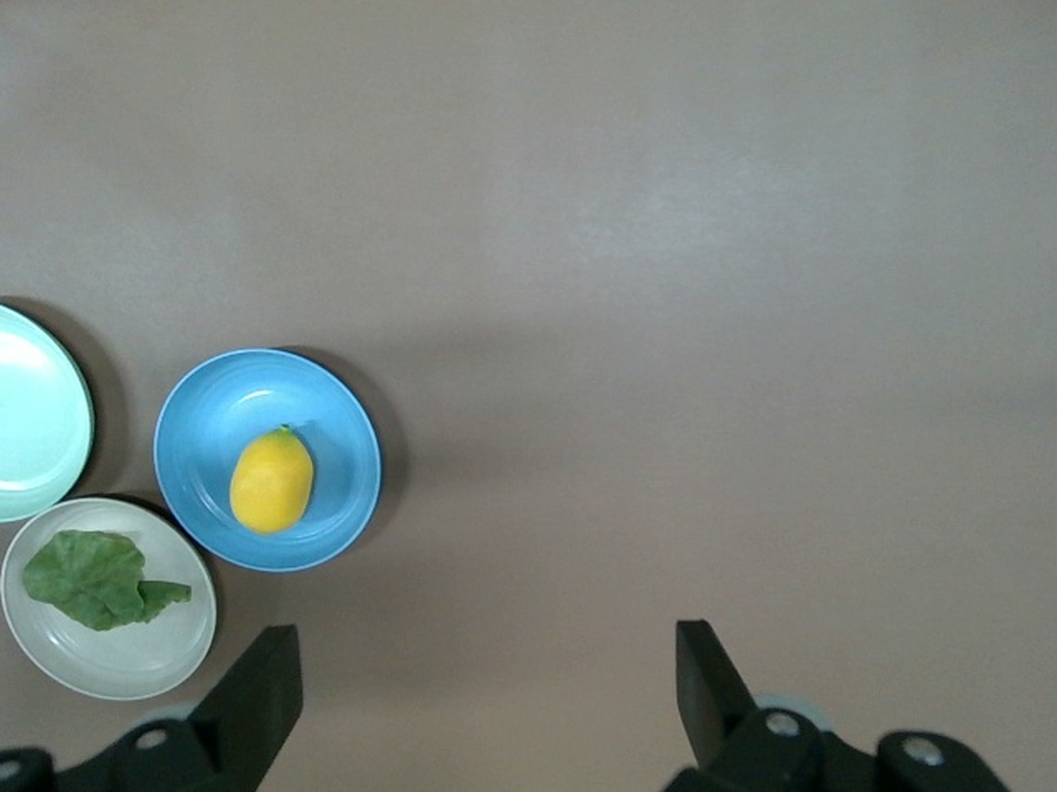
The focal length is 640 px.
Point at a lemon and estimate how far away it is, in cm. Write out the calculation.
Position in the image: (270, 494)
Edge pixels: (260, 531), (284, 426)
Size in the image = sqrt((284 - 260)^2 + (531 - 426)^2) = 108 px
Actual size ≈ 8.6 cm
Depth = focal length * actual size / size in the image = 640 * 8.6 / 108 = 51.0 cm
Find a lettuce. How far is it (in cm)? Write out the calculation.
Position in the image: (86, 573)
Edge pixels: (42, 548), (161, 609)
Size in the image = sqrt((161 - 42)^2 + (609 - 548)^2) = 134 px
Actual size ≈ 11.7 cm
Depth = focal length * actual size / size in the image = 640 * 11.7 / 134 = 55.9 cm
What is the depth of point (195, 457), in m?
0.553
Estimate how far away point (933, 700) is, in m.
0.569
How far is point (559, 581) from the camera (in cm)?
57.0
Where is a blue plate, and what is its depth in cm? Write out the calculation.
Position in the image: (248, 391)
Edge pixels: (216, 358), (319, 563)
Size in the image = sqrt((319 - 216)^2 + (563 - 358)^2) = 229 px
Actual size ≈ 19.5 cm
Depth = focal length * actual size / size in the image = 640 * 19.5 / 229 = 54.5 cm
